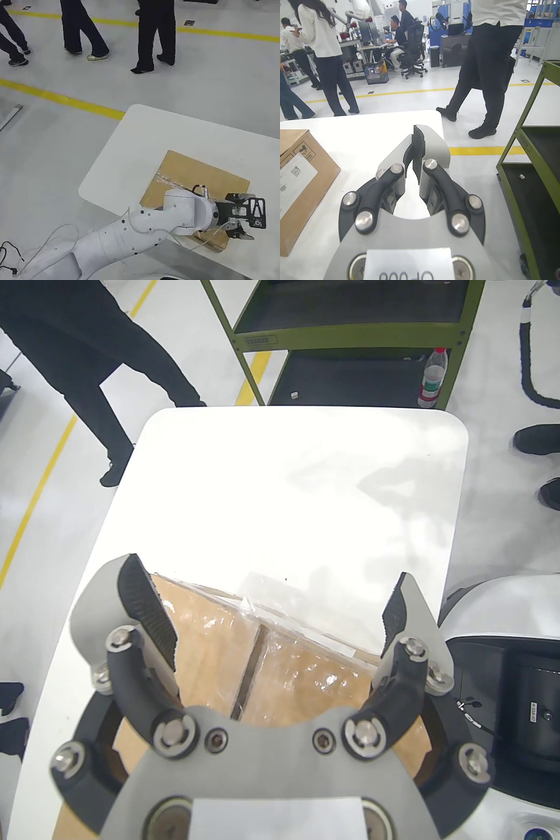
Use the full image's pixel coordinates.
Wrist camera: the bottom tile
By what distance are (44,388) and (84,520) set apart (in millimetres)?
1800

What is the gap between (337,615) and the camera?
1.090ft

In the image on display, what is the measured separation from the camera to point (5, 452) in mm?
2016

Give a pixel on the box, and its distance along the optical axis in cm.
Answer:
[283, 662], 17.1 cm

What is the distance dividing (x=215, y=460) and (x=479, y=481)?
937mm

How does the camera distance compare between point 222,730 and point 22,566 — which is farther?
point 22,566

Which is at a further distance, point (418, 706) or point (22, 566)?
point (22, 566)

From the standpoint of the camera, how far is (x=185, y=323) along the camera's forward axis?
1.74m

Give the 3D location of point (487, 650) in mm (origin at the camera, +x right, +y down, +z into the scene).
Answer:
(485, 211, 577)

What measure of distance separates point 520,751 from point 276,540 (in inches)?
27.04

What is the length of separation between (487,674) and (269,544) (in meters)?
0.60

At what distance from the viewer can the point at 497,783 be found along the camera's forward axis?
431 mm

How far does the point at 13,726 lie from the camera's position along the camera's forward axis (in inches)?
44.61

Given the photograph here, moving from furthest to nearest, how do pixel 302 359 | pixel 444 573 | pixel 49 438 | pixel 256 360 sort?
pixel 49 438
pixel 256 360
pixel 302 359
pixel 444 573

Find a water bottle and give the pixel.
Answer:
(433,378)

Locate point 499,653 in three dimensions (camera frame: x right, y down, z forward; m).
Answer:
(0.510, 0.217, 0.569)

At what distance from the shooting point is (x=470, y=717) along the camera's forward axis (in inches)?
21.31

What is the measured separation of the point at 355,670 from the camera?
0.16 m

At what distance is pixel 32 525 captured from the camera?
63.03 inches
